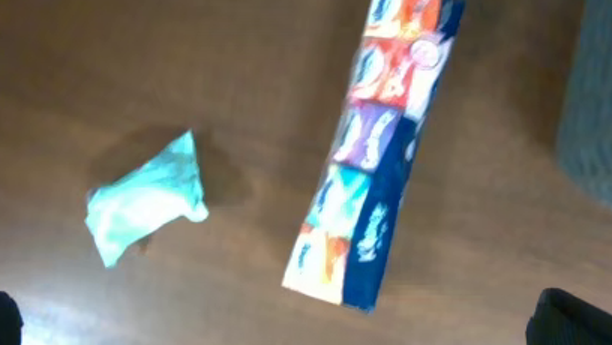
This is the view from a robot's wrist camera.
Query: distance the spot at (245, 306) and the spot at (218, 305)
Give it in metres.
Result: About 0.025 metres, straight-line.
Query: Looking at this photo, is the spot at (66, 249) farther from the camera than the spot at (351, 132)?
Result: yes
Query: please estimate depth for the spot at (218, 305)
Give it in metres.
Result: Estimated at 0.445 metres.
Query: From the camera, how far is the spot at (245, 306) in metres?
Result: The spot at (245, 306) sits about 0.443 metres away.
